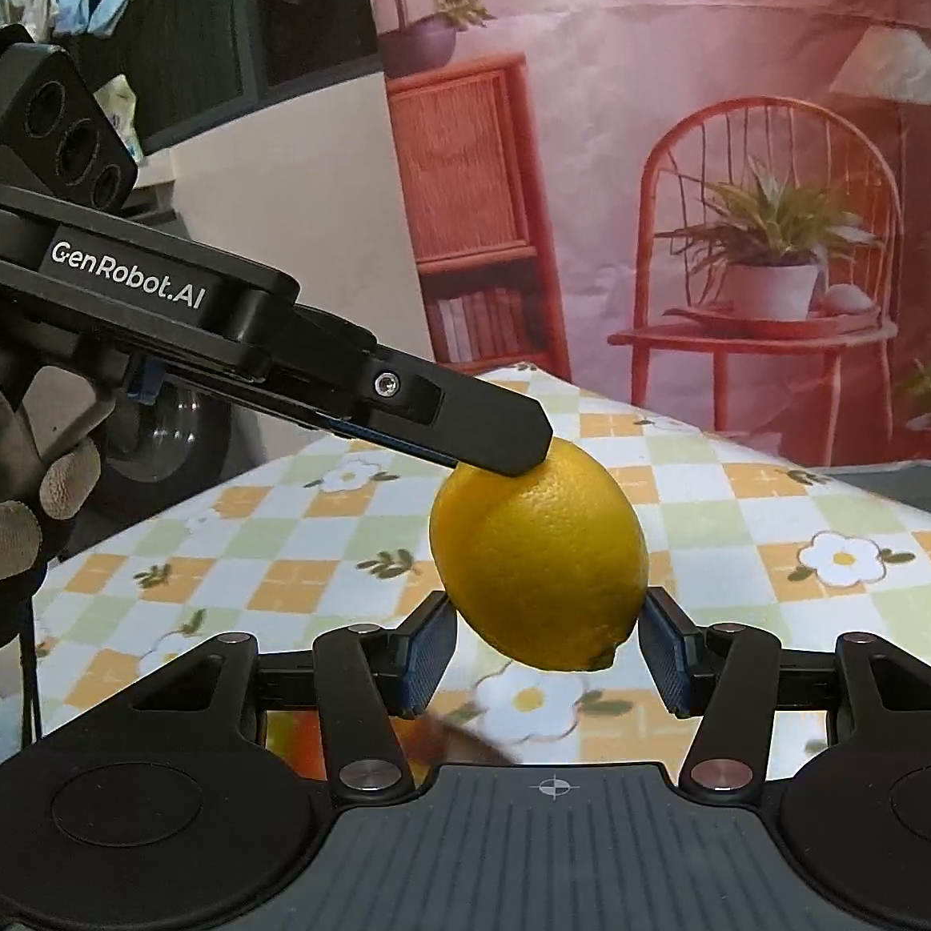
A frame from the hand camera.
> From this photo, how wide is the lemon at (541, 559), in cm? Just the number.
4.5
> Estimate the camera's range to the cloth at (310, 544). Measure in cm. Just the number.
41.6
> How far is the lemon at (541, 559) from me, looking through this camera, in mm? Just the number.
120
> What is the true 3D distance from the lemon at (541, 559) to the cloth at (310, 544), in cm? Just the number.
34.6
